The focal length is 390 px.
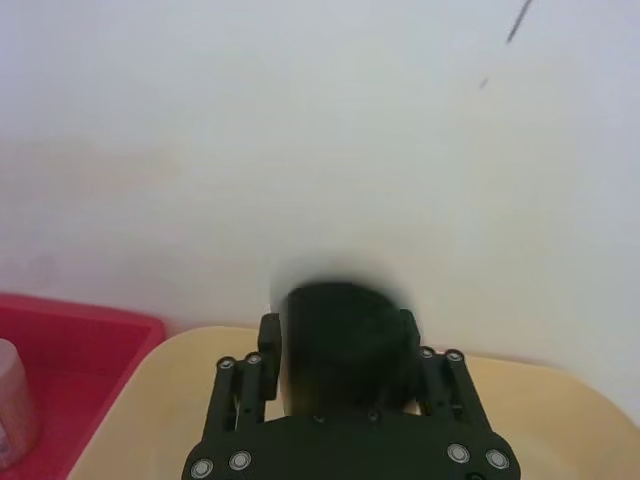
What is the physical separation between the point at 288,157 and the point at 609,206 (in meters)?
0.213

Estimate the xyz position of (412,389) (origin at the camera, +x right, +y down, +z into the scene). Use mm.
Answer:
(32, 53, 139)

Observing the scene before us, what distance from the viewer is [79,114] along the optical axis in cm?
25.9

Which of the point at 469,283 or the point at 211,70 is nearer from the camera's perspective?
the point at 211,70

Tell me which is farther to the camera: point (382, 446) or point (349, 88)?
point (349, 88)

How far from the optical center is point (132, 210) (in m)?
0.293

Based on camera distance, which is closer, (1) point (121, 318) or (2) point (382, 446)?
(2) point (382, 446)

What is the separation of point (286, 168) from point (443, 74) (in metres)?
0.112

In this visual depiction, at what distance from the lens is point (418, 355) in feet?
0.478

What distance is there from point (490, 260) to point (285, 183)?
0.157 m

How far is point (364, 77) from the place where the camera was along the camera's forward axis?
0.754 ft

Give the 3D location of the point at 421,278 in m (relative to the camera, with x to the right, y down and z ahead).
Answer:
(0.076, 0.029, 0.299)

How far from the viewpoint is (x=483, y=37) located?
212 millimetres

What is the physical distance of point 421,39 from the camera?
0.216m

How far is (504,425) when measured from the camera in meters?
0.335

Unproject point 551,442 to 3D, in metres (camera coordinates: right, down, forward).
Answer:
(0.193, 0.170, 0.327)

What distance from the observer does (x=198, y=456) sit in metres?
0.099

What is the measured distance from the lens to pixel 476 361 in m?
0.318

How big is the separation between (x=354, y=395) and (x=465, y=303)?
20.3 centimetres

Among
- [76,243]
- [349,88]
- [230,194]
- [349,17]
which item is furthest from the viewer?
[76,243]

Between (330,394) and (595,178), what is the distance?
22.6cm

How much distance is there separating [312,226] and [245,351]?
0.392 ft

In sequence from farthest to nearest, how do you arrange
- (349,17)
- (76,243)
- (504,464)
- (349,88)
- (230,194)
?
(76,243)
(230,194)
(349,88)
(349,17)
(504,464)
